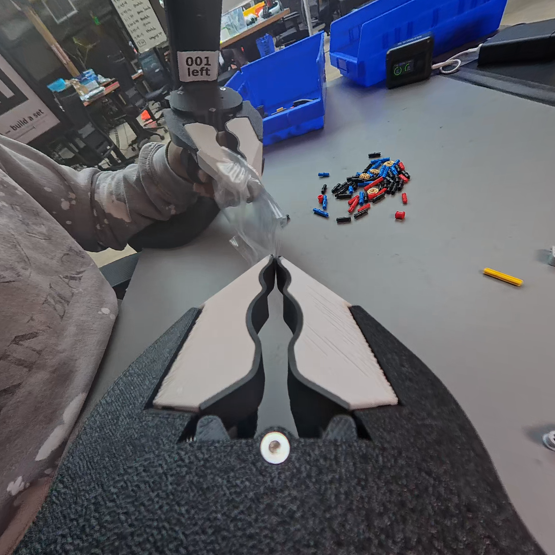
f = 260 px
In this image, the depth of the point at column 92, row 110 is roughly 3.864 m.
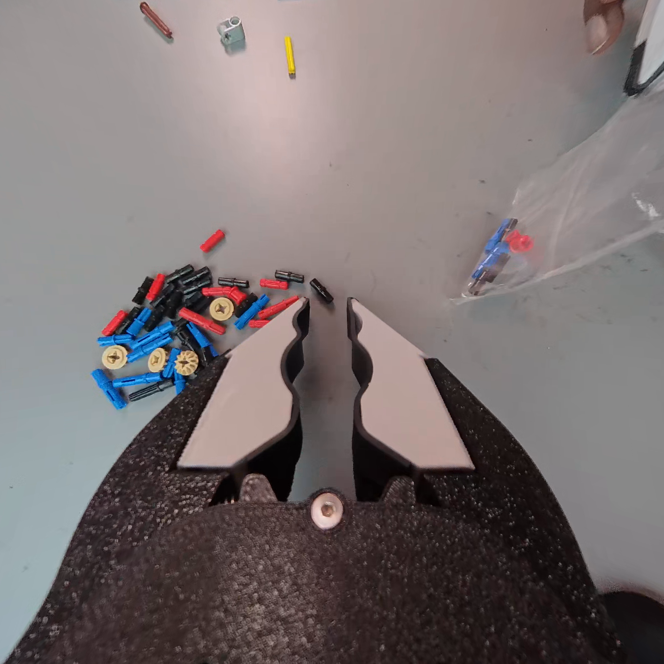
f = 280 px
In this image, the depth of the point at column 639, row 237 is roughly 0.168 m.
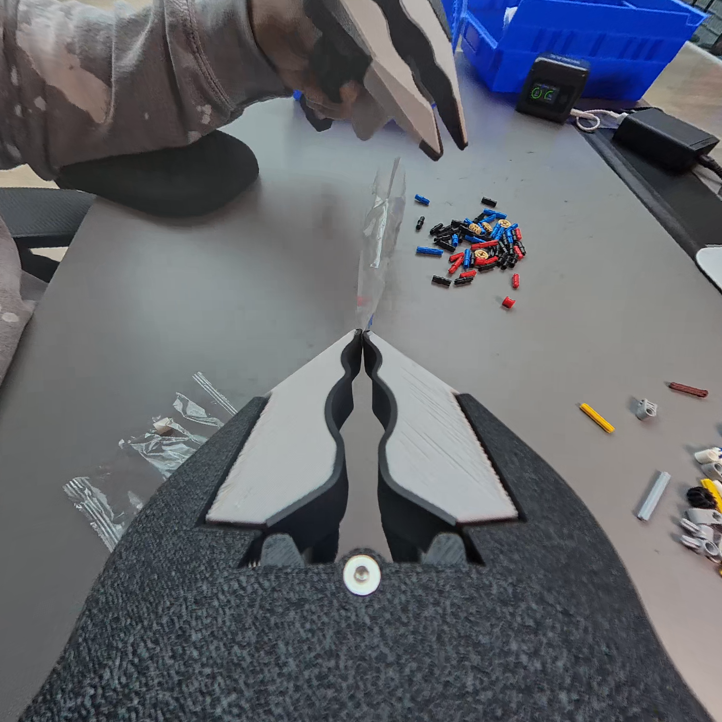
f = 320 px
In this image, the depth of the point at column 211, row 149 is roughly 0.336 m.
